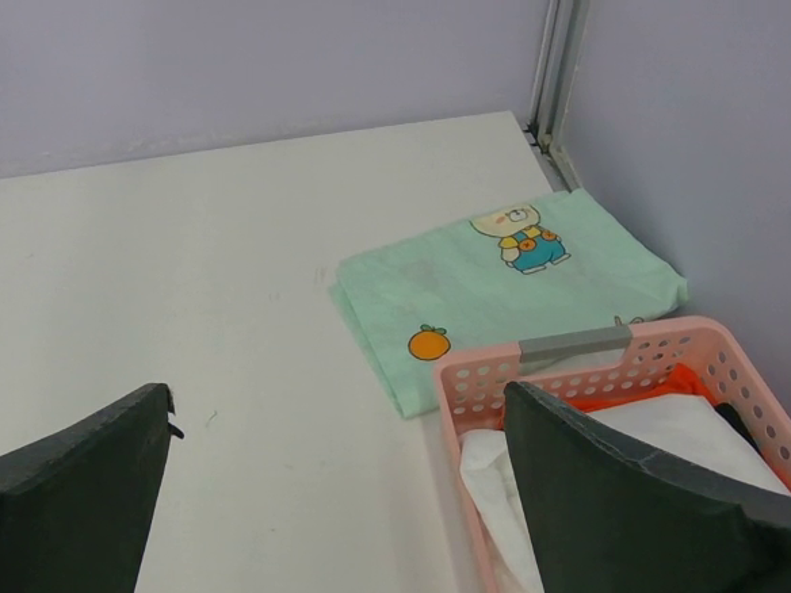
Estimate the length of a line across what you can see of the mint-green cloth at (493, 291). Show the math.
Physical size: about 28.0 cm
Endpoints: (361, 345), (630, 236)
Size in pixels = sqrt((630 - 361)^2 + (345 - 236)^2) = 290 px
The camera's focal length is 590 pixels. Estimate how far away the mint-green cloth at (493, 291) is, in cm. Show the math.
Depth = focal length * physical size / size in pixels = 590 * 28.0 / 290 = 57.0 cm
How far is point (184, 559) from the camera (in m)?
0.418
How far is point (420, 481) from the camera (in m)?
0.439
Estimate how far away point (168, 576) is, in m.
0.411
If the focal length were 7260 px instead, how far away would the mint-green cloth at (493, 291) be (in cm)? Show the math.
Depth = focal length * physical size / size in pixels = 7260 * 28.0 / 290 = 701.0 cm
